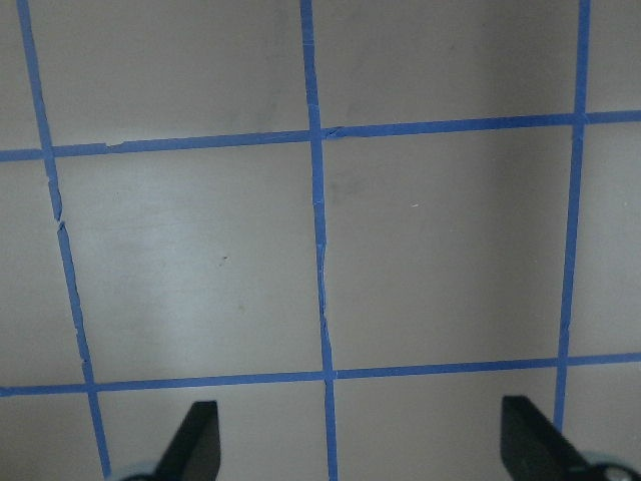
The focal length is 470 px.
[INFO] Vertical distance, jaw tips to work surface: 28.9 cm
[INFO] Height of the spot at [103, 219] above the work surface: 0.0 cm
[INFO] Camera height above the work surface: 43.1 cm
